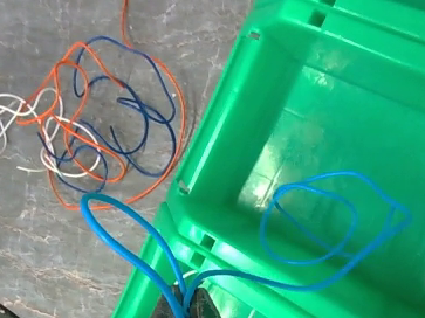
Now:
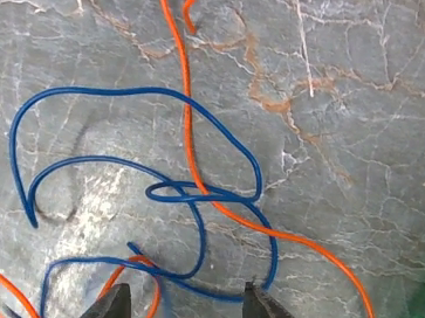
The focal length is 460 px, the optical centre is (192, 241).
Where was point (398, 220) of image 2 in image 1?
[232, 6]
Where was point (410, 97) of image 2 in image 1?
out of view
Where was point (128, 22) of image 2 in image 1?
out of view
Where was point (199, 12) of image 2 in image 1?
out of view
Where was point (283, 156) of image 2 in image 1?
out of view
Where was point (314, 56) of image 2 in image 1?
out of view
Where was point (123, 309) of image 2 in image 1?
on the gripper
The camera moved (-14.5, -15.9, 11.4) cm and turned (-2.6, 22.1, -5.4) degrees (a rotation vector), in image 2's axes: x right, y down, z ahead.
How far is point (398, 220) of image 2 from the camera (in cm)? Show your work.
In image 1: (232, 6)
Lens distortion: small
Corrected for the turn = (232, 6) rotated by (2.6, -22.1, 5.4) degrees = (74, -33)
Shift in x = 74 − 398 = -324 px
Pixels from centre = 74 − 192 = -118 px
Depth = (focal length × move right − pixels from centre × move ahead) / shift = (460 × (-14.5) − (-118) × 11.4) / (-324) = (-6670 − (-1345.2)) / (-324) = -5324.8 / (-324) = 16.4 cm
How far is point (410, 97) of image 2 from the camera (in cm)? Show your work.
In image 1: out of view, so can't triangulate
Estimated depth ≈ 16.0 cm
